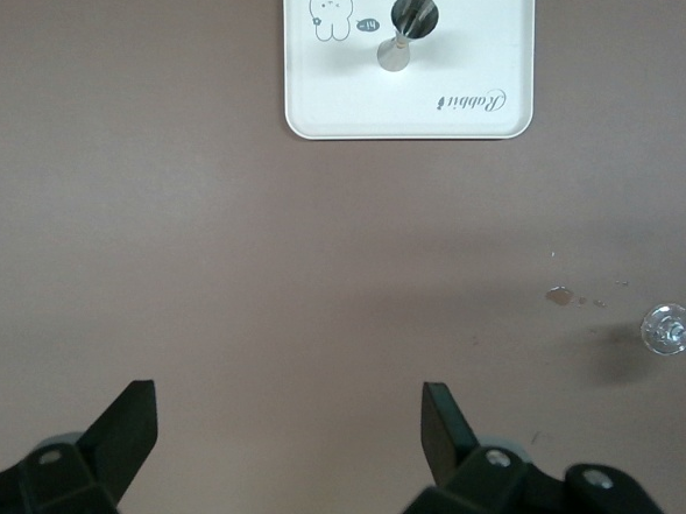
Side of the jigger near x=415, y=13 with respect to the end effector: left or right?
right
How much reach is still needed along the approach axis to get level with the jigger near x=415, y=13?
11.8 in
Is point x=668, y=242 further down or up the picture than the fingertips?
up
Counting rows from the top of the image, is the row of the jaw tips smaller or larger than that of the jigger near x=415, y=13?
larger
